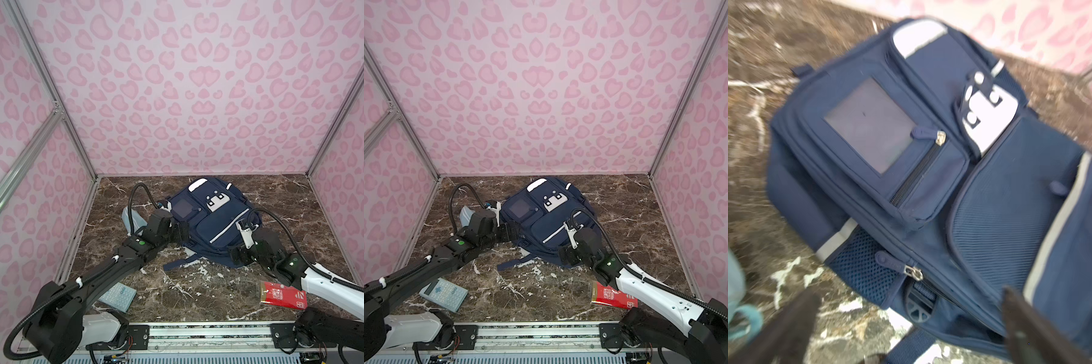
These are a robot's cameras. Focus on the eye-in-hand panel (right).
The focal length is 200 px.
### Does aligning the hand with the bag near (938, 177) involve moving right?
yep

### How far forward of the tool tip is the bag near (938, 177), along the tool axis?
137 millimeters

